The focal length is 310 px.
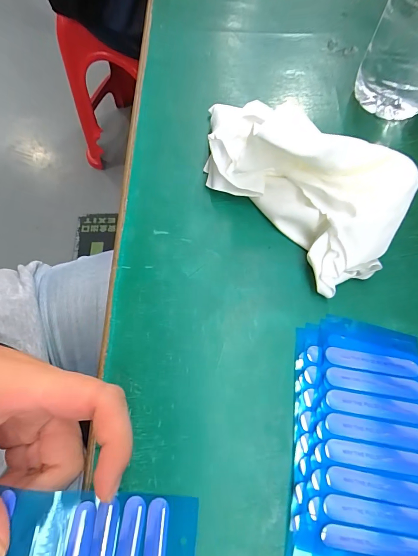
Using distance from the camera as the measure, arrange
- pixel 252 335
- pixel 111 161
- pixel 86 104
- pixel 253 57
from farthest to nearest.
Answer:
pixel 111 161
pixel 86 104
pixel 253 57
pixel 252 335

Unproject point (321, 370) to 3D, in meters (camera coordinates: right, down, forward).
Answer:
(0.062, 0.051, 0.169)

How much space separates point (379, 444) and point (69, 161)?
1.421 m

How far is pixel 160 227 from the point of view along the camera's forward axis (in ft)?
0.696

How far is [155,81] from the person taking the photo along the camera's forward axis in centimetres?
27.2

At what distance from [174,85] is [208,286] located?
0.189 metres

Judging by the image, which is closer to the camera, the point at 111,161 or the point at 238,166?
the point at 238,166

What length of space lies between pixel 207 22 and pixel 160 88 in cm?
10.2

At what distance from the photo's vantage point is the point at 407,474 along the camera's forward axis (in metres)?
0.146

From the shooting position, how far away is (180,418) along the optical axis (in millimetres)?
164

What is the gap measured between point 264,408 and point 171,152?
19.3cm

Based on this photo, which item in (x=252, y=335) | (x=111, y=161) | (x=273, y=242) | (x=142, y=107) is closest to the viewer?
(x=252, y=335)

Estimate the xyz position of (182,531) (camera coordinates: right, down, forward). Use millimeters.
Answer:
(-12, 120, 144)

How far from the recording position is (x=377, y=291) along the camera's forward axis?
0.195m

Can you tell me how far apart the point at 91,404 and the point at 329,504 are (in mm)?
119

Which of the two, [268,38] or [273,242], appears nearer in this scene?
[273,242]

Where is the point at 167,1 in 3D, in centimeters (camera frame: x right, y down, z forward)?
(-4.2, -28.1, 32.8)

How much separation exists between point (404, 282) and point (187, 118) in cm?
20.6

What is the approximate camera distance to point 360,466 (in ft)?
0.482

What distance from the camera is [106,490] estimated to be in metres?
0.130

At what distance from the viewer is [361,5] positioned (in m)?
0.336

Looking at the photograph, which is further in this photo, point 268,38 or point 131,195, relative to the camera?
point 268,38

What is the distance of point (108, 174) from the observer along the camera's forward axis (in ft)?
4.025
